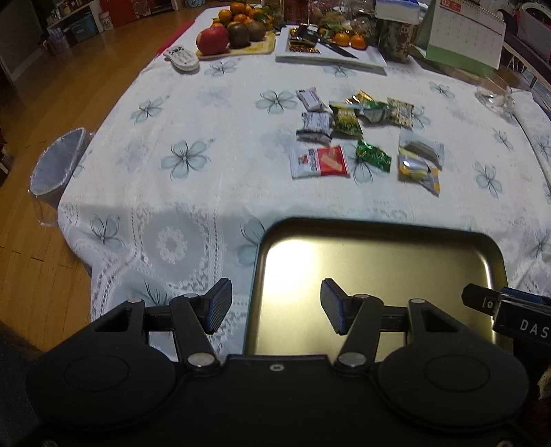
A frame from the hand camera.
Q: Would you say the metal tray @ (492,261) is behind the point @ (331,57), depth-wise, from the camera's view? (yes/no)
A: No
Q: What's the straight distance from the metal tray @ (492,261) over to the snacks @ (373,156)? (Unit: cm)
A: Roughly 22.5 cm
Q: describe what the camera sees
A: Black gripper fingers hang over a gold-coloured tray with a dark rim on a white floral tablecloth, with small snack packets in the middle and fruit at the far end.
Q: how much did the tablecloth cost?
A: Can't tell from the photo.
